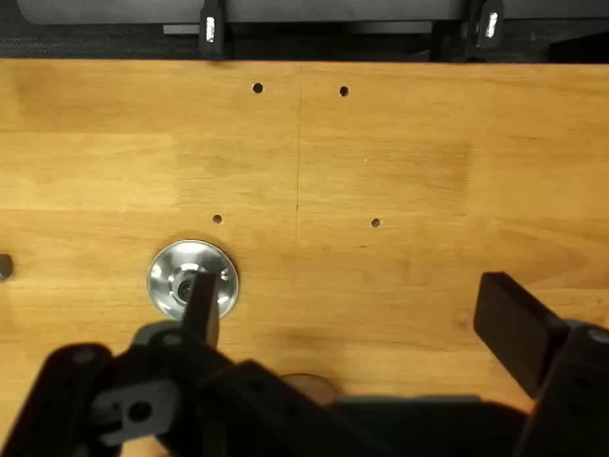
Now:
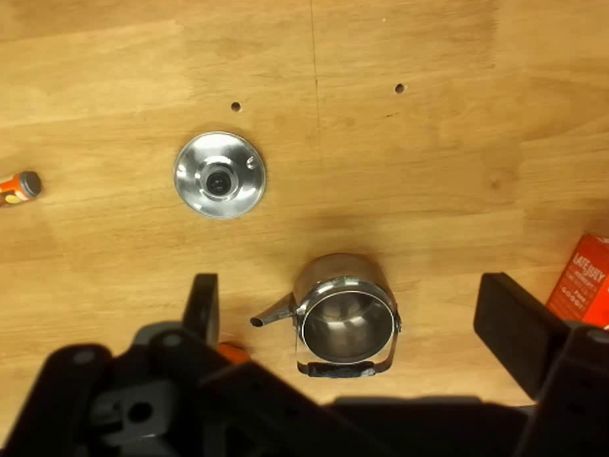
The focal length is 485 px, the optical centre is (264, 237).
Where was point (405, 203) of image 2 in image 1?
[373, 332]
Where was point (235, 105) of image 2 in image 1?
[217, 218]
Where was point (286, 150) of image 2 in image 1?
[261, 266]
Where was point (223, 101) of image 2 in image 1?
[206, 212]
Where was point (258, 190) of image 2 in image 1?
[229, 301]
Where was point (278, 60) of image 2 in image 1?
[262, 182]
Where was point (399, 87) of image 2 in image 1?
[375, 221]
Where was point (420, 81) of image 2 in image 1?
[395, 219]
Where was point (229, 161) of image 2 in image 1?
[203, 270]
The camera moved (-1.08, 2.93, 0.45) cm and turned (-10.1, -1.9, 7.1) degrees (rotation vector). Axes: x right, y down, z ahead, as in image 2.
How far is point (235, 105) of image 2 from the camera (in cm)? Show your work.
In image 1: (217, 218)
Lens distortion: small
With the camera's turn undone = (217, 218) rotated by (10.1, 1.9, -7.1) degrees = (225, 136)
Parallax in y = 136 − 105 = 31 px
Pixels from centre = 136 − 237 = -101 px
Depth = (focal length × move down − pixels from centre × move ahead) / parallax = (485 × 2.93 − (-101) × 0.45) / 31 = (1421.05 − (-45.45)) / 31 = 1466.5 / 31 = 47.3 cm
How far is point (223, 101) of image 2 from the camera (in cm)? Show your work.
In image 1: (206, 212)
Lens distortion: small
With the camera's turn undone = (206, 212) rotated by (10.1, 1.9, -7.1) degrees = (213, 132)
Parallax in y = 132 − 101 = 31 px
Pixels from centre = 132 − 237 = -105 px
Depth = (focal length × move down − pixels from centre × move ahead) / parallax = (485 × 2.93 − (-105) × 0.45) / 31 = (1421.05 − (-47.25)) / 31 = 1468.3 / 31 = 47.4 cm
